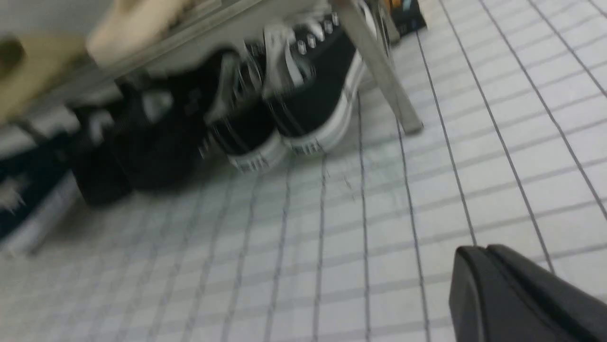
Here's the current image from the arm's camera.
Work out how far the spot at (343, 108) is from the camera's viewpoint. Measure in inches. Roughly is fine. Format: JSON
Answer:
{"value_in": 18}
Give an estimate of the distance between the shelf leg seen at (379, 71) and the spot at (515, 213). Measure in inches. Roughly is fine. Format: JSON
Answer:
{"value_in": 7}
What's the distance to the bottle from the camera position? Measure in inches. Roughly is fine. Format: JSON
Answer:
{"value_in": null}
